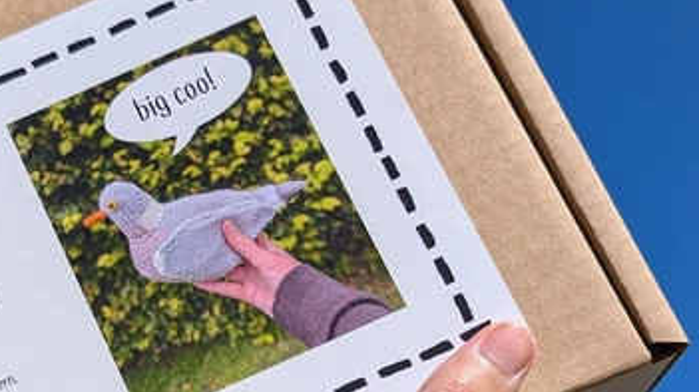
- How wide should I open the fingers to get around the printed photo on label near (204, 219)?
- 0.079 m
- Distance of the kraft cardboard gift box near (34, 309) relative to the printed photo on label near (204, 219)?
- 0.055 m
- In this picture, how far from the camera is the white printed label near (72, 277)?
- 0.541 m
